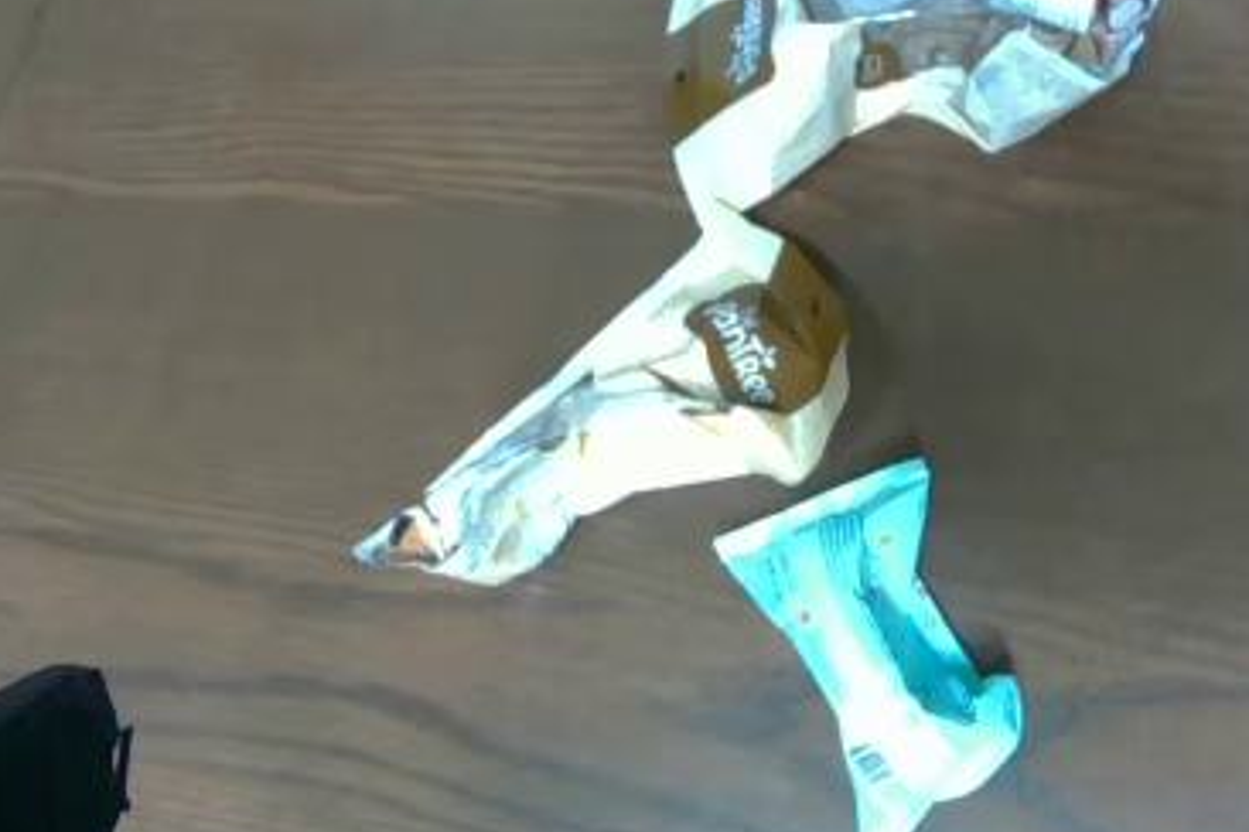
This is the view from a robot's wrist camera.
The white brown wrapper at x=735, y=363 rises 6.4 centimetres from the table.
